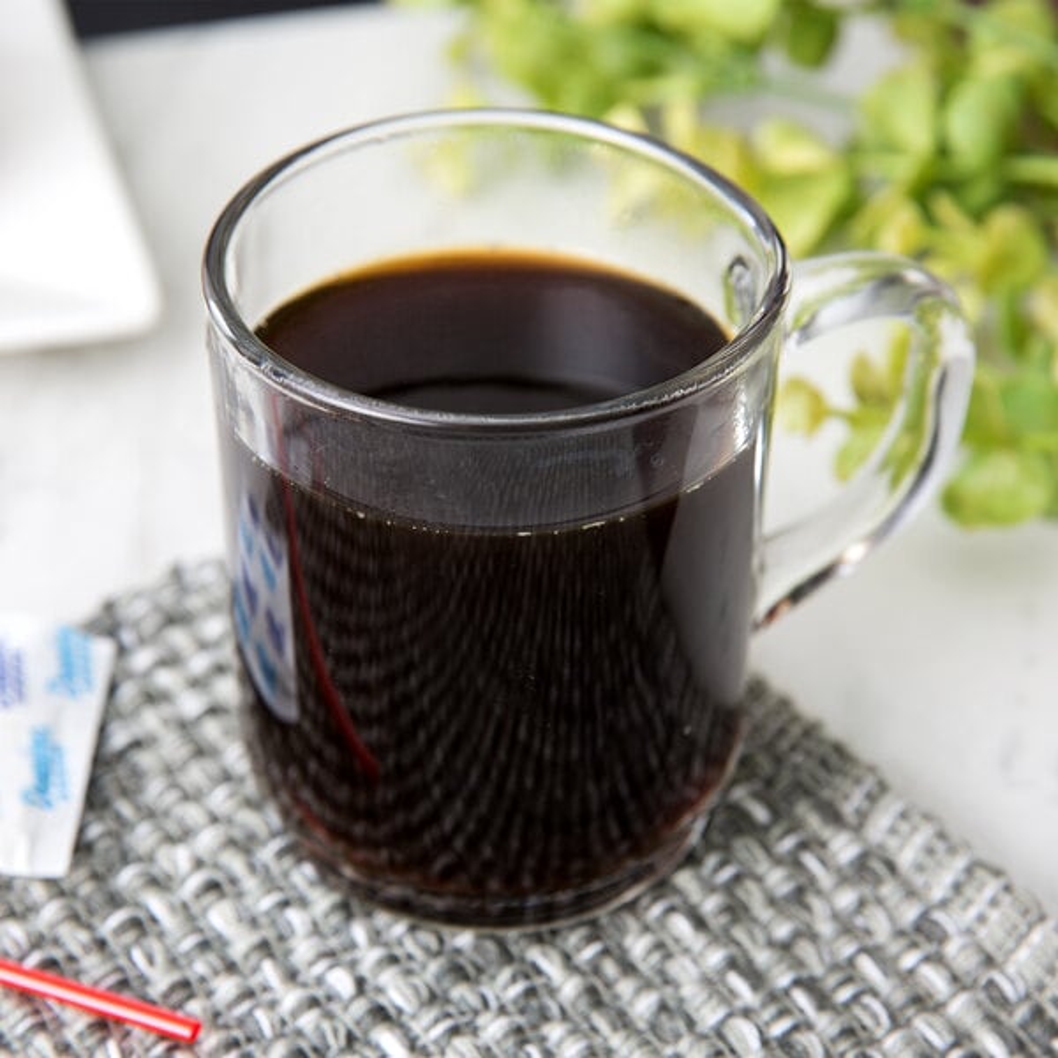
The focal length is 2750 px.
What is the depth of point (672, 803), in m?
0.408
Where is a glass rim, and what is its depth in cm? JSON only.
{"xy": [487, 420], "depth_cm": 34.9}
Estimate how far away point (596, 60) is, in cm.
55.6
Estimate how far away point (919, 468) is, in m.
0.428
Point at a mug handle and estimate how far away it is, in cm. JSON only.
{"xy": [907, 425], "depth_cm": 42.9}
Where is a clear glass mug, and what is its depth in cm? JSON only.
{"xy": [529, 542], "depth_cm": 36.2}
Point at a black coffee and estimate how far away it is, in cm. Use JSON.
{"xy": [492, 625], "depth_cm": 37.1}
